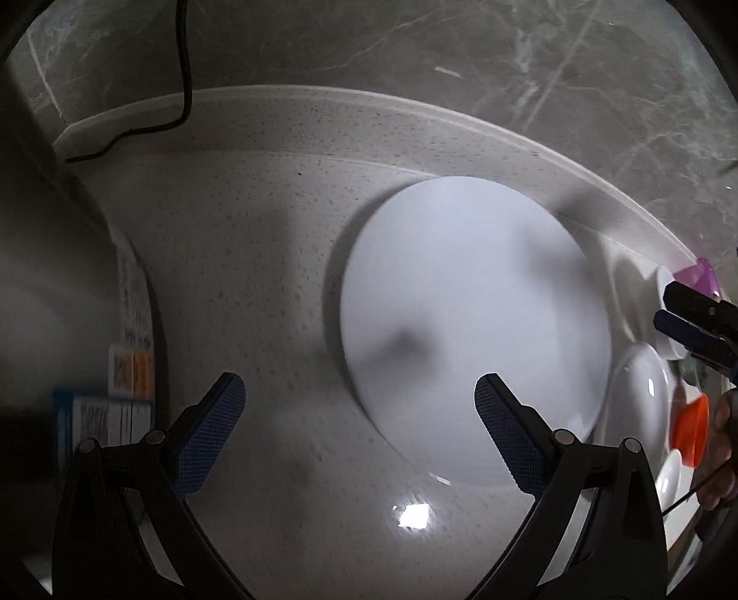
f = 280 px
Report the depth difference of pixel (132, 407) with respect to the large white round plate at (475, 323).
-10.9 cm
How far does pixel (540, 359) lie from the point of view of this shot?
20.7 cm
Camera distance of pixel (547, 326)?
21.8 cm
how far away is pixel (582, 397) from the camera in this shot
19.8 cm
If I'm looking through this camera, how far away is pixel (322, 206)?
23.6 cm
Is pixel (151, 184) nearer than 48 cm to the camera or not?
yes
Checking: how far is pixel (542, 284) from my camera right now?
23.2 cm
